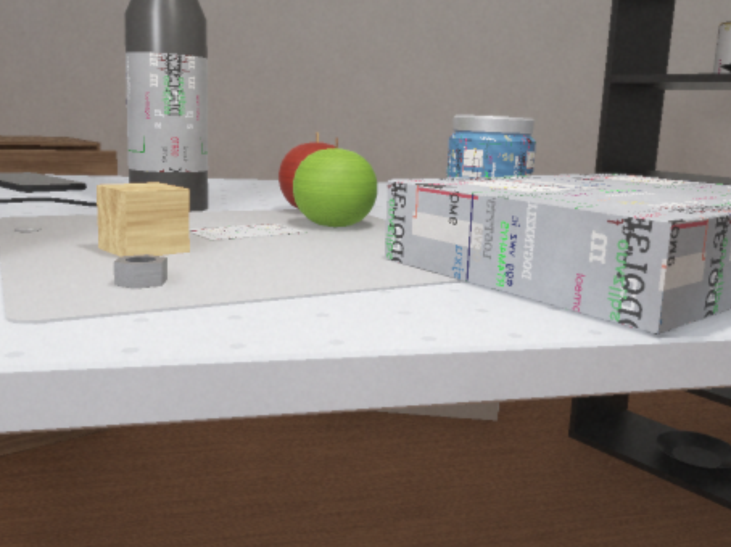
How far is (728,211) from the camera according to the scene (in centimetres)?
37.1

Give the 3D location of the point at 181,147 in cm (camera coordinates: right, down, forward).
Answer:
(-17.7, -12.2, 66.7)

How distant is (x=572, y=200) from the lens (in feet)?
1.30

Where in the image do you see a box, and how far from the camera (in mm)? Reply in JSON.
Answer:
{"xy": [619, 242], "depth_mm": 343}

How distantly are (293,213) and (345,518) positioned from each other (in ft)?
2.70

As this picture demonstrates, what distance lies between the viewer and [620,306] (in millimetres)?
346

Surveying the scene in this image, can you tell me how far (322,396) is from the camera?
301 mm

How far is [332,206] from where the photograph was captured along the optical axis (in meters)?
0.59

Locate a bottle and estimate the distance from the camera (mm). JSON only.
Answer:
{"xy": [166, 61], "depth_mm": 645}

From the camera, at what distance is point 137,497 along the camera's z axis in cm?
138.7

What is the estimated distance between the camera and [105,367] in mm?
279

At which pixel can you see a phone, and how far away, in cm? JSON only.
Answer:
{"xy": [31, 182], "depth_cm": 81.3}

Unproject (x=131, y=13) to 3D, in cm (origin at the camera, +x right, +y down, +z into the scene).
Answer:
(-21.7, -24.1, 64.2)

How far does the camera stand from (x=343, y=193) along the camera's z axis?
58.3cm

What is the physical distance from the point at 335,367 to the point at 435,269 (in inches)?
6.57

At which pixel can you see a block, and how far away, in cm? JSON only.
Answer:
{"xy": [144, 219], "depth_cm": 46.1}
